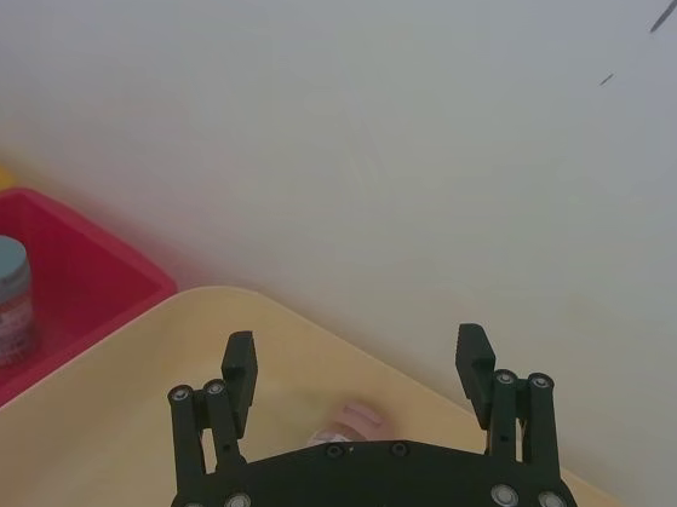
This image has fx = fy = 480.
The depth of the surface at (198,324) exceeds that of the surface at (457,85) by 9 cm.
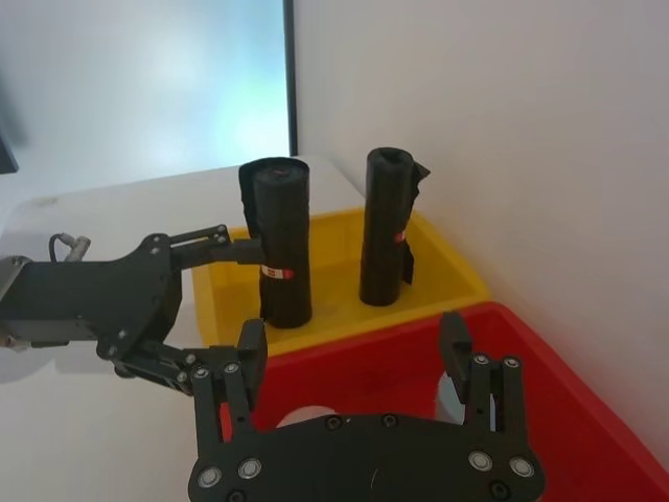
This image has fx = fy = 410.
The depth of the surface at (342,167) exceeds that of the surface at (262,345) by 56 cm.
